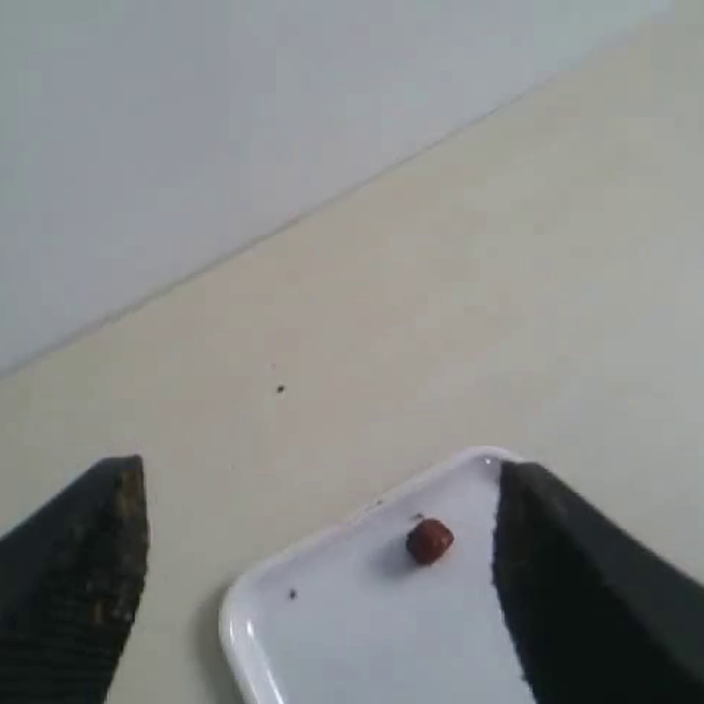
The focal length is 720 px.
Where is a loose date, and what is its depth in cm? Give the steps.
Position in the image: (429, 541)
Edges: (412, 557), (444, 525)
Apparent size = √((444 − 412)² + (557 − 525)²) = 45 px
True size ≈ 2.4 cm
Distance from the camera = focal length × true size / apparent size = 720 × 2.4 / 45 = 38.4 cm
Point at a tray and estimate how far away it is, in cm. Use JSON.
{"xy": [352, 646], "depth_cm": 37.0}
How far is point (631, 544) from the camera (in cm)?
9.0
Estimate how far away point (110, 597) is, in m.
0.102
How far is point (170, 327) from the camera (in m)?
0.475
